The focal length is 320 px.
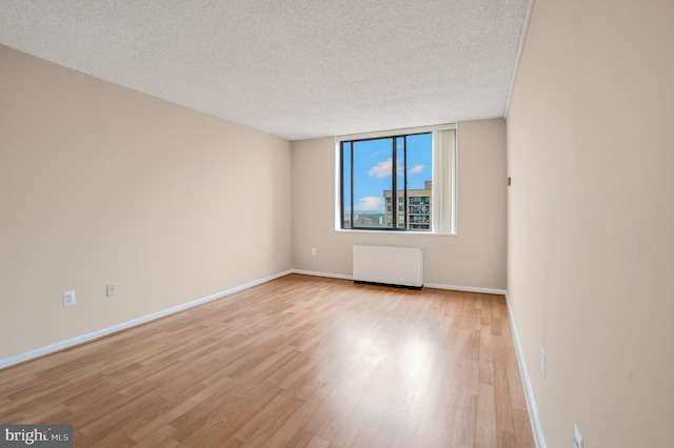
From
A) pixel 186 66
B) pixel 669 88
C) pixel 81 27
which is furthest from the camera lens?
pixel 186 66

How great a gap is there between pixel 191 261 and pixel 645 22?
4.38m

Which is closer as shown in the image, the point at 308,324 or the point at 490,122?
the point at 308,324

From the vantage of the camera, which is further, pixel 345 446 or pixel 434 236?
pixel 434 236

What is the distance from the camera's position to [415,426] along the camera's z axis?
183 cm

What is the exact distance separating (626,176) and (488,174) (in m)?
4.18

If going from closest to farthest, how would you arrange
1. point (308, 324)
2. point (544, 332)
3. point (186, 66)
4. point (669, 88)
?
point (669, 88), point (544, 332), point (186, 66), point (308, 324)

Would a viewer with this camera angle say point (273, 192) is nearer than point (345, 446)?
No

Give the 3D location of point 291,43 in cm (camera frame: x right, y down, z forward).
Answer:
(-36, -141, 246)

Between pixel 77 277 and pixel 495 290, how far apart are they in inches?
199

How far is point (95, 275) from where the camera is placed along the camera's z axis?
3115 millimetres

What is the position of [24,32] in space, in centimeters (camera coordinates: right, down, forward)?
(-228, -140, 230)

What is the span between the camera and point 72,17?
213 cm

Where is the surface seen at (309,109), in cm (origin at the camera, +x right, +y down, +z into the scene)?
(-37, -150, 413)

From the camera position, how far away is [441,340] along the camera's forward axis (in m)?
3.04

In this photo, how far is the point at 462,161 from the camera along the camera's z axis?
15.6ft

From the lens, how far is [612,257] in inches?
32.1

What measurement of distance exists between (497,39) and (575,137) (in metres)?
1.76

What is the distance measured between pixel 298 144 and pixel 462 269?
145 inches

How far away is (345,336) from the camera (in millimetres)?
3162

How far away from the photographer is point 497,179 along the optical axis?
4.53 meters

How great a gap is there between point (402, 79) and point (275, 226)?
3.44 metres

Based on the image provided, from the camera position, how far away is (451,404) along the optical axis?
6.68 feet
